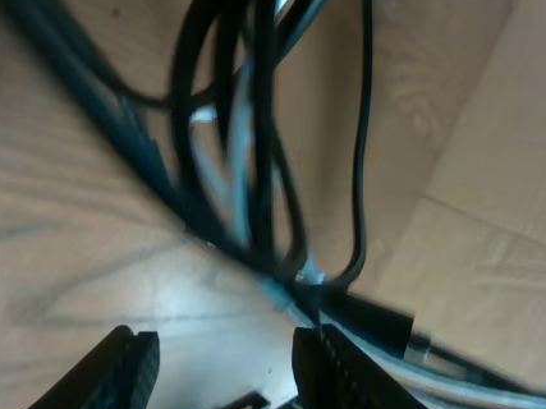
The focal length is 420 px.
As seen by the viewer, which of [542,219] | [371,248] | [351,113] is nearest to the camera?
[351,113]

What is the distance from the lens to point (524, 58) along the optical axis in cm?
74.9

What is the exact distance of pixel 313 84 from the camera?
317mm

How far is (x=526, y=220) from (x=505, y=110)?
0.620 feet

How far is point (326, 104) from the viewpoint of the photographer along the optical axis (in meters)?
0.346

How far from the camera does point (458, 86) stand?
2.211 ft

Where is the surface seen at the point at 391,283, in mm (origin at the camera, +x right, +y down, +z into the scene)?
(216, 146, 798)

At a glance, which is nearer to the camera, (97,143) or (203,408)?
(97,143)

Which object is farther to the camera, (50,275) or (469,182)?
(469,182)

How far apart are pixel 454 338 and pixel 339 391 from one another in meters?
0.758

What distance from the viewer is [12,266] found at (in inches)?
6.71

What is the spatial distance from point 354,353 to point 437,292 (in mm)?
743

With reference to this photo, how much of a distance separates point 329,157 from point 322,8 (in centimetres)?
14.4

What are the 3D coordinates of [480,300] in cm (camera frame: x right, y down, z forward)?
(34.1, 16.1, 73.3)

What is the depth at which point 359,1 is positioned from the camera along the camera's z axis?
321 mm

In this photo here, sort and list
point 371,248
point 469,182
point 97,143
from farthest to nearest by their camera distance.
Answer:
point 469,182 → point 371,248 → point 97,143

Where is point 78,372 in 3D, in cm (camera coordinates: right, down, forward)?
(-3.3, 2.8, 6.7)

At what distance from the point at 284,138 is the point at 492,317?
1.919ft

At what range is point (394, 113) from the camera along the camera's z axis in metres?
0.487

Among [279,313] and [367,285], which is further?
[367,285]

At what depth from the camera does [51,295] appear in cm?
19.5

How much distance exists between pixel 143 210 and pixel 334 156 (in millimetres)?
226

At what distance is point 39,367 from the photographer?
8.14 inches
